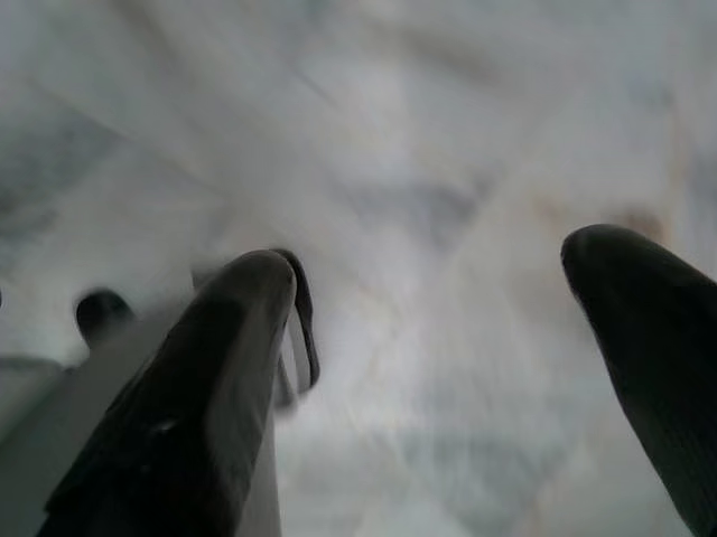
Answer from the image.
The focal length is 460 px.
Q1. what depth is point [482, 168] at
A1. Approx. 61.6 centimeters.

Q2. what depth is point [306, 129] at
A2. Approx. 59.3 centimeters.

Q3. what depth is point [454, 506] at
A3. Approx. 65.5 centimeters.

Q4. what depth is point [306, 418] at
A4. Approx. 62.4 centimeters.

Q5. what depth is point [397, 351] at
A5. Approx. 62.8 centimeters.

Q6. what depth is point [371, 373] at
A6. Approx. 62.6 centimeters.

